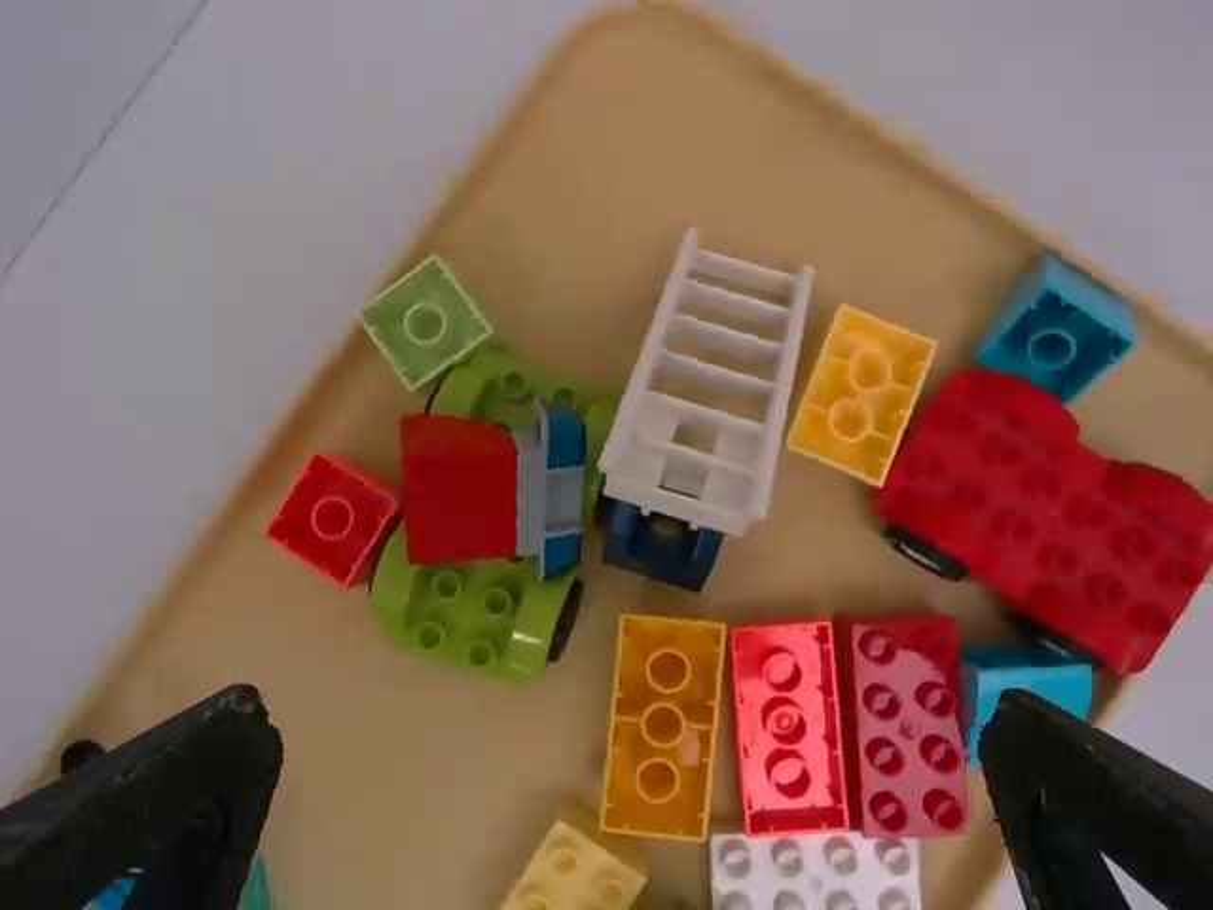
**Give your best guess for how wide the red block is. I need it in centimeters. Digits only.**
3.2

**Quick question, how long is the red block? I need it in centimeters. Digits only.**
6.5

